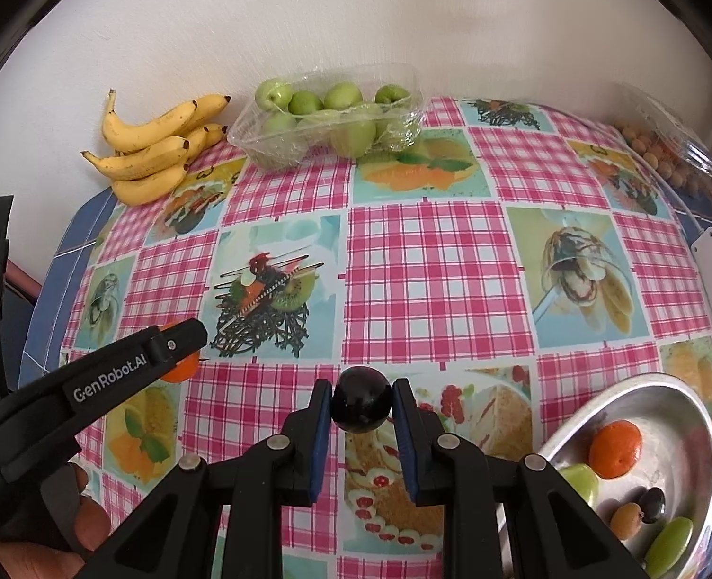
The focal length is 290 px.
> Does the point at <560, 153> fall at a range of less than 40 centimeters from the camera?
Yes.
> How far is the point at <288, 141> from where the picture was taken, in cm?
About 22.4 centimeters.
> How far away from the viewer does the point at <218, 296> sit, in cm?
About 21.6 centimeters.
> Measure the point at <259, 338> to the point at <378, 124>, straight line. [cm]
About 19.0 centimeters.
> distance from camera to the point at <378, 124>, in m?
About 0.211 meters.
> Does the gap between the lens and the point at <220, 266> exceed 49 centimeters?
No.
